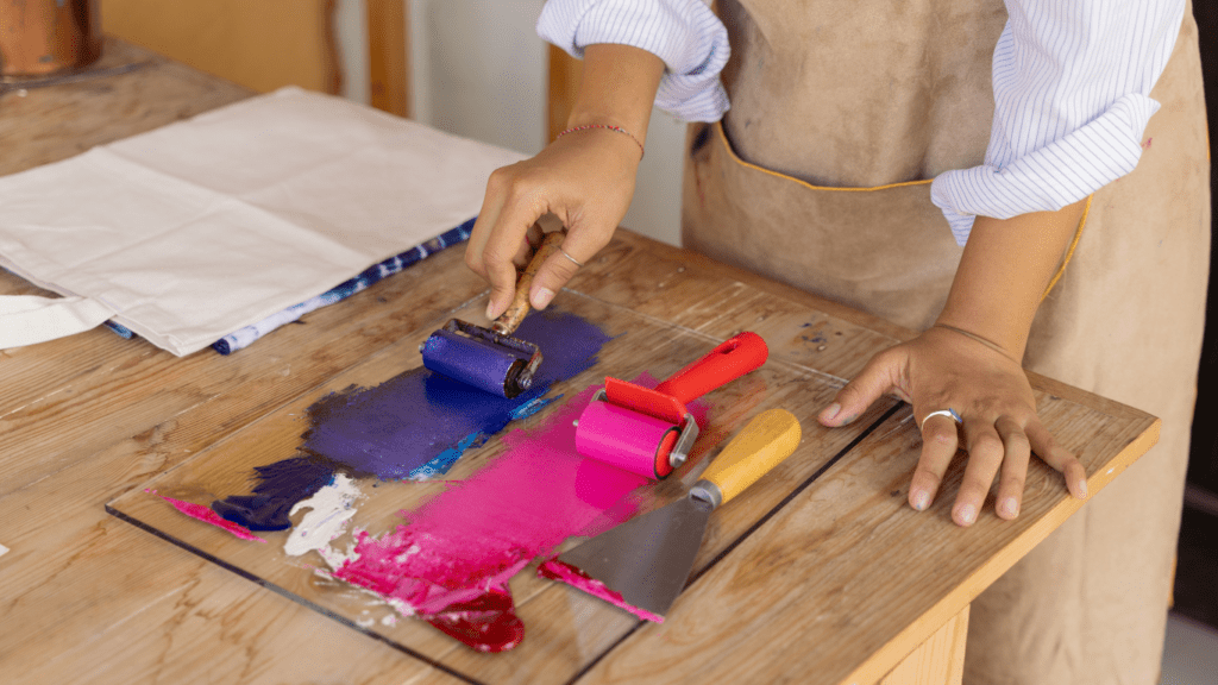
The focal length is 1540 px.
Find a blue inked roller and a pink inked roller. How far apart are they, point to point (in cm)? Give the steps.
Blue inked roller: pixel (493, 343), depth ≈ 109.3 cm
Pink inked roller: pixel (660, 409), depth ≈ 100.0 cm
Gap in the image plane ≈ 12.4 cm
Depth gap = 109.3 − 100.0 = 9.3 cm
Total distance = √(gap in the image plane² + depth gap²) = √(12.4² + 9.3²) = 15.5 cm
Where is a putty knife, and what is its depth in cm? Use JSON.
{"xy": [679, 525], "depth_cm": 93.3}
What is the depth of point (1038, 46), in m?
1.041
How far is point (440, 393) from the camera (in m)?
1.075
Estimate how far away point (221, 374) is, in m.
1.107
